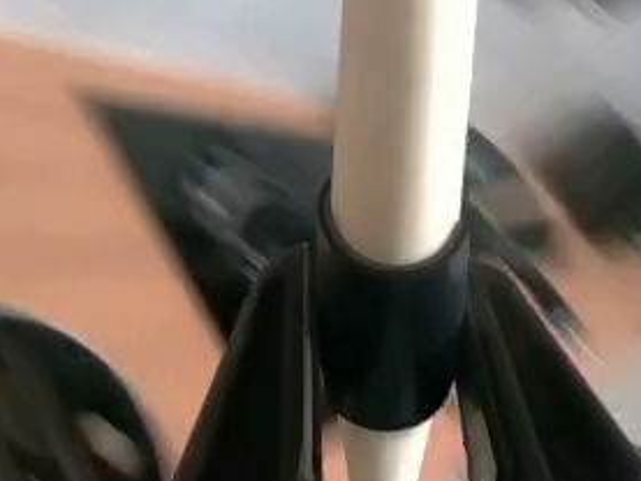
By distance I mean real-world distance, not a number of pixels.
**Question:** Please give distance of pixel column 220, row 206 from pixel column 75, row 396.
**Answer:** It comes to 518 millimetres.

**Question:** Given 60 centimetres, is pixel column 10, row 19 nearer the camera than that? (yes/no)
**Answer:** no

